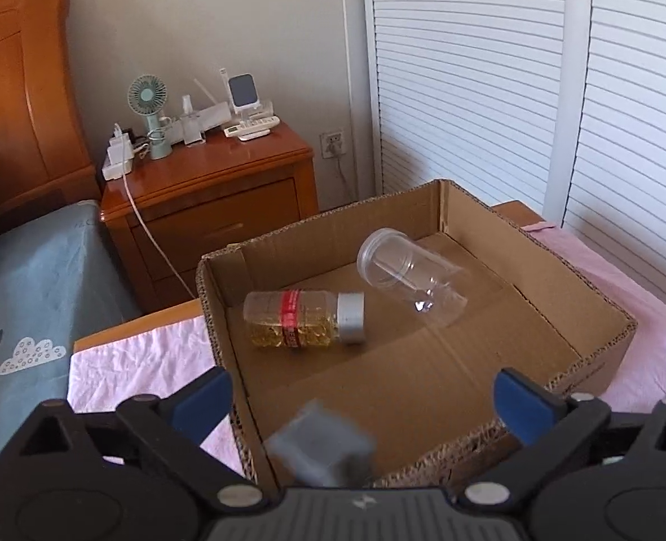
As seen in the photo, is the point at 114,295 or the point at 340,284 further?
the point at 114,295

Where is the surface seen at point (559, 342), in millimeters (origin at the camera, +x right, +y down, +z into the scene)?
(174, 56, 287)

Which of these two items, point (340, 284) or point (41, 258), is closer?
point (340, 284)

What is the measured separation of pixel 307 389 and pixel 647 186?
523 millimetres

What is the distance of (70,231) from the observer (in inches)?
29.30

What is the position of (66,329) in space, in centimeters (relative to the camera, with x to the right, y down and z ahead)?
(-39.6, 8.6, 52.9)

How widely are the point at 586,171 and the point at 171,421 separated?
66.3 centimetres

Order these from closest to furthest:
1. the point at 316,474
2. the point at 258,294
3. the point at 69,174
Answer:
the point at 316,474 → the point at 258,294 → the point at 69,174

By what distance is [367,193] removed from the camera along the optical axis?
57.06 inches

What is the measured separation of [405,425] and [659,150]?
49.3 cm

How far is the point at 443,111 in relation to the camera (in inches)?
36.37

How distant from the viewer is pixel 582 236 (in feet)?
2.007

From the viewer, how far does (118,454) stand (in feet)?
0.269

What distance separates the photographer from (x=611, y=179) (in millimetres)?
518

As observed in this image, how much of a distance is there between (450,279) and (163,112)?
3.327 feet

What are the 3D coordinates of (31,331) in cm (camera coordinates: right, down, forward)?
(-47.3, 9.2, 52.7)

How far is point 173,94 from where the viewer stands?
3.339 feet

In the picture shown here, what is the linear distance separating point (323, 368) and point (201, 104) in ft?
3.275

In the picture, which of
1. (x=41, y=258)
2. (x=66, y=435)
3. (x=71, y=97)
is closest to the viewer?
(x=66, y=435)

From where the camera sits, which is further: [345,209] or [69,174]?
[69,174]

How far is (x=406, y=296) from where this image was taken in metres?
0.320

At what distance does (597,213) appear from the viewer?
56.5 cm

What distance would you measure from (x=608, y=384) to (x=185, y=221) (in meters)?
0.798
